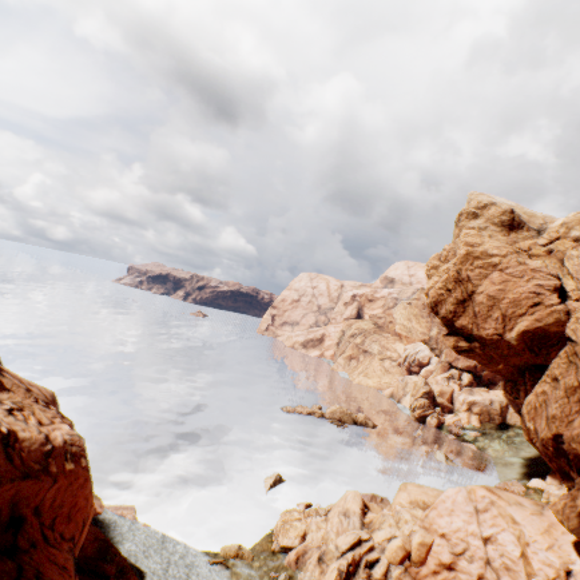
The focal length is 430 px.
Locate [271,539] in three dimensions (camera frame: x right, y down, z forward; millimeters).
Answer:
(-1607, 21685, 37005)

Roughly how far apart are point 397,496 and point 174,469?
23.7 metres

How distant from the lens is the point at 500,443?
78.5 m

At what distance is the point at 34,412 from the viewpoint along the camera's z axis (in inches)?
560

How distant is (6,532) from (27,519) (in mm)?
870

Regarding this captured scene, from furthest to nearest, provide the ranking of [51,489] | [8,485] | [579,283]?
1. [579,283]
2. [51,489]
3. [8,485]

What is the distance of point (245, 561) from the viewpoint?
33311 mm

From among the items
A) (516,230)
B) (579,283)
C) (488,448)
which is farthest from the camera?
(488,448)

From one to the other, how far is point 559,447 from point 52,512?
2660cm

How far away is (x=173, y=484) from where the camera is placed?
42.6m

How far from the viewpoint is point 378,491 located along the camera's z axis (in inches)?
2033

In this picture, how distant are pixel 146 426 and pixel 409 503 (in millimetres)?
34871

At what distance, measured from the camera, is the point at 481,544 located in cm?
2881

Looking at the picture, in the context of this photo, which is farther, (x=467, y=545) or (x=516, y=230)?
(x=516, y=230)

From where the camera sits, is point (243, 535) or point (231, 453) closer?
point (243, 535)

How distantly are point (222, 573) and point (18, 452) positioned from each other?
25.3 metres

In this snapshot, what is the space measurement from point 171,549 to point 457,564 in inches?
812

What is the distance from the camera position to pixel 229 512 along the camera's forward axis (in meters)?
40.0

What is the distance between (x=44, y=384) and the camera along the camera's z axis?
61.8m

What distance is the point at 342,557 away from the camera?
99.3 feet

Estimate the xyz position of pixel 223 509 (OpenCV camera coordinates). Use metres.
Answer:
(-6.29, 20.82, 40.20)

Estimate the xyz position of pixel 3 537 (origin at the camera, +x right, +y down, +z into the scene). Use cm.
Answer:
(-689, 596, 1010)

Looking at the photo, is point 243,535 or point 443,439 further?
point 443,439
